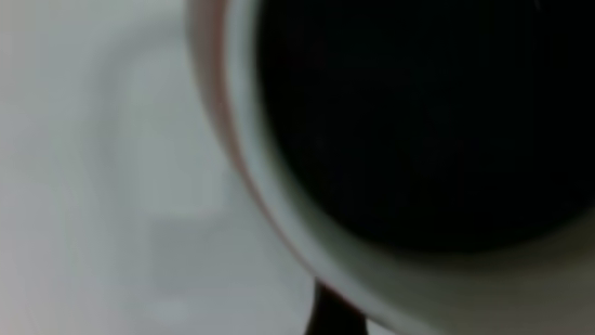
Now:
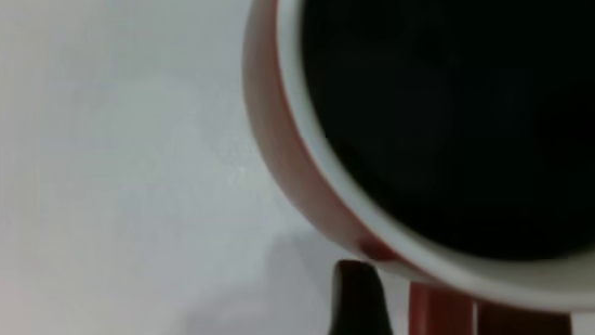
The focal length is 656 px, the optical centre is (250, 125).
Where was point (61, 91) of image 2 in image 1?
out of view
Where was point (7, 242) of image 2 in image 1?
out of view
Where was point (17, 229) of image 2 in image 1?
out of view
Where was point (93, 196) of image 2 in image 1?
out of view
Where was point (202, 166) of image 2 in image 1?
out of view
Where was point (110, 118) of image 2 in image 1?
out of view
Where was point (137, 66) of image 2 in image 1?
out of view
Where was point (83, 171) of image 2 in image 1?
out of view
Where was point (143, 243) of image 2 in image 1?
out of view
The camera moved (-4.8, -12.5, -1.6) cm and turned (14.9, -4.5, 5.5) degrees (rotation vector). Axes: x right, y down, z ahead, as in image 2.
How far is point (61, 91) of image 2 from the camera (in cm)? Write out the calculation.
Match in image 1: out of view, so can't triangulate
Depth: about 20.5 cm
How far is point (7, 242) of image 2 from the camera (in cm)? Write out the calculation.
Match in image 1: out of view, so can't triangulate
Depth: about 20.4 cm
